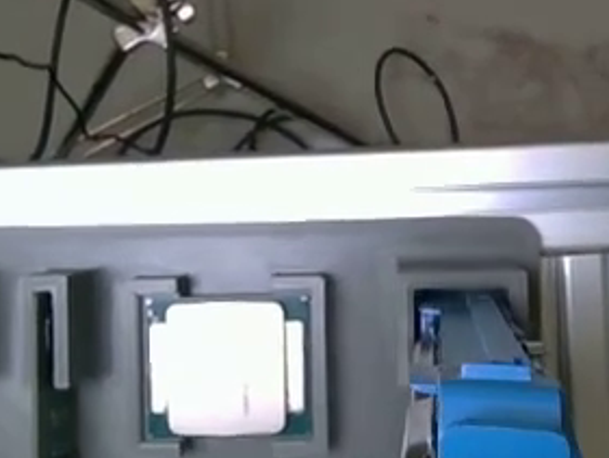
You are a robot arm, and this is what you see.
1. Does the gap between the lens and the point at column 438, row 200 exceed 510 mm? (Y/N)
N
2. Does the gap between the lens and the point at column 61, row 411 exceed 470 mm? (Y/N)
N
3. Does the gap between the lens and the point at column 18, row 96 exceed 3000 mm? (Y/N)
N
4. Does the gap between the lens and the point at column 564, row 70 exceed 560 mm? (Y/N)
Y
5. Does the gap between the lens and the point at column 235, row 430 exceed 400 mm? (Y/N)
N
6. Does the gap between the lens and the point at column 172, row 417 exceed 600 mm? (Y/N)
N
